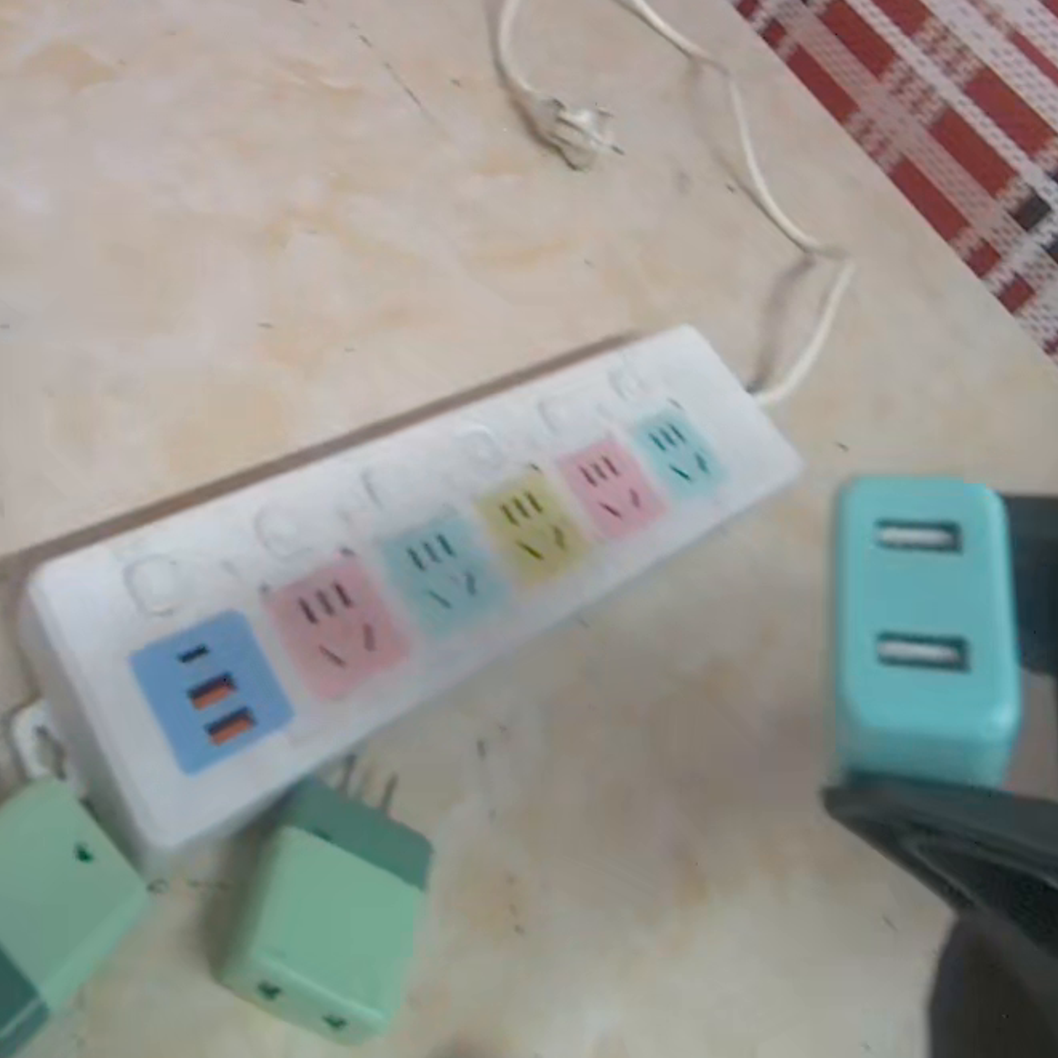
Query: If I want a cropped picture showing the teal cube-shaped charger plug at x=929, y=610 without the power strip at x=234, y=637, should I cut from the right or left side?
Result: left
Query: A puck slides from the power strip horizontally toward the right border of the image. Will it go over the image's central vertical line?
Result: yes
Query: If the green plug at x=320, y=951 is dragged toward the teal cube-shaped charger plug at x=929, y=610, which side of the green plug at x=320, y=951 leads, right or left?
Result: right
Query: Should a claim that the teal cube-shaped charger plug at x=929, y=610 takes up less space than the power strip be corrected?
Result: no
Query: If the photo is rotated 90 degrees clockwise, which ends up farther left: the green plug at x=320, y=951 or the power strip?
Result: the green plug
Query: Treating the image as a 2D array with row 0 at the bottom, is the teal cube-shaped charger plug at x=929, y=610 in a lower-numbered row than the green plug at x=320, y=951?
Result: no
